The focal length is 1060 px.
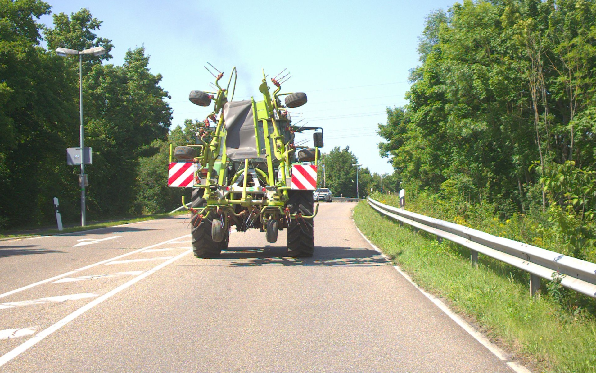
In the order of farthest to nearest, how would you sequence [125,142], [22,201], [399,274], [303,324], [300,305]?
[125,142], [22,201], [399,274], [300,305], [303,324]

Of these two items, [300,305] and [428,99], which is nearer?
[300,305]

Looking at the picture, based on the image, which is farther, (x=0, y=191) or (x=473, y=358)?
(x=0, y=191)

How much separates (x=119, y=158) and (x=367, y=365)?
2064 inches

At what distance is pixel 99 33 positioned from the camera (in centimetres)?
6075

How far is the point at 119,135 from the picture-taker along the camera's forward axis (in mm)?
59710

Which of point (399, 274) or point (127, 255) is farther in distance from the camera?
point (127, 255)

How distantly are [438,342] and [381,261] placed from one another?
9526 mm

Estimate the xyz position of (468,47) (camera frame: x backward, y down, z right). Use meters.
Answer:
(-38.91, -4.92, 6.31)

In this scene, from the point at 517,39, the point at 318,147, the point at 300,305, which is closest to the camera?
the point at 300,305

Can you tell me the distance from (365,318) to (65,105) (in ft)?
110

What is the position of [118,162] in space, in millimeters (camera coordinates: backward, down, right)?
(-56325, -1056, -9396)

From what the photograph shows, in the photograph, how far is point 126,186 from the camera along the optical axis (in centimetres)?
6081

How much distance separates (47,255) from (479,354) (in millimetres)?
13256

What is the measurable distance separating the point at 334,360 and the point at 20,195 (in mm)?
37938

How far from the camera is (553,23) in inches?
1440

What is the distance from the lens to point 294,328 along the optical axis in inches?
418

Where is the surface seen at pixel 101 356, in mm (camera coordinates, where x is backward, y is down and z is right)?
(-9008, 1464, -1652)

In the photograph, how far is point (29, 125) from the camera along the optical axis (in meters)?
44.2

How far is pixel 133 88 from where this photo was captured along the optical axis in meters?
62.5

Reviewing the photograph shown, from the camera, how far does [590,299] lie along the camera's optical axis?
33.3 ft

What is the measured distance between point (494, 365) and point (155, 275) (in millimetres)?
8752

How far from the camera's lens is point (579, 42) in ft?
102
